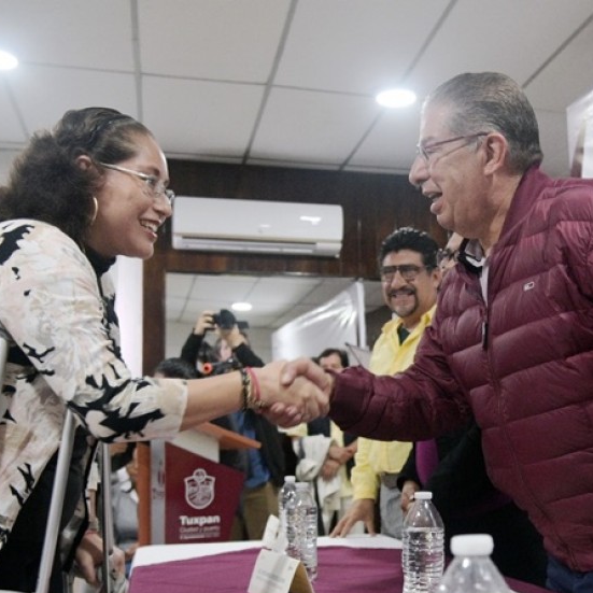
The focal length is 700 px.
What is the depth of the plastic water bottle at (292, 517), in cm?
151.6
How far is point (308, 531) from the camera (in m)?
1.465
